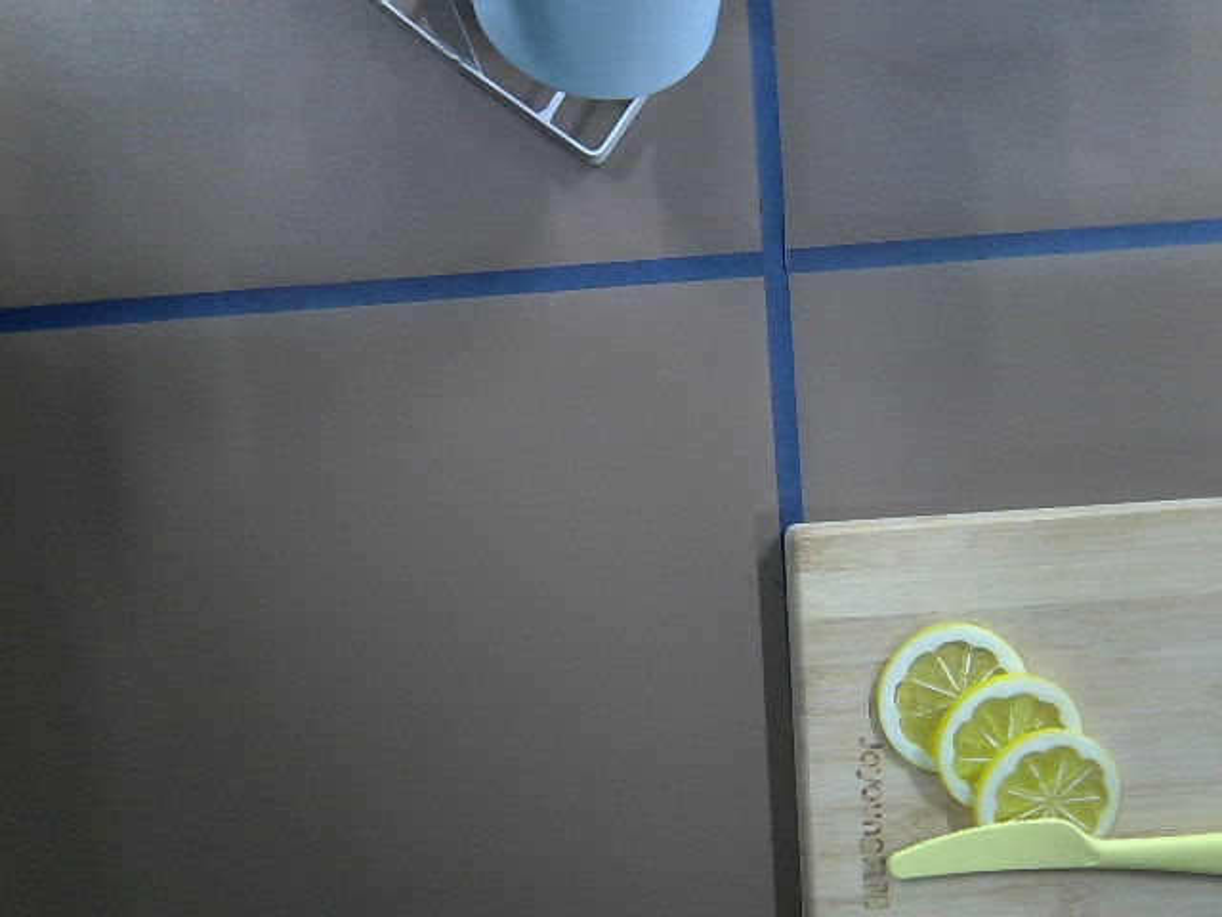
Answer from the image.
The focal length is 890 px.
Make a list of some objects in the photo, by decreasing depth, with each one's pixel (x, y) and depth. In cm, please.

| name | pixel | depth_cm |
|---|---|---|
| white wire rack | [589, 128] | 35.4 |
| wooden cutting board | [1117, 606] | 35.0 |
| lemon slice | [928, 671] | 34.8 |
| light green knife | [1032, 843] | 34.7 |
| lemon slice | [1066, 774] | 34.5 |
| lemon slice | [995, 711] | 34.4 |
| light blue bowl | [587, 48] | 25.0 |

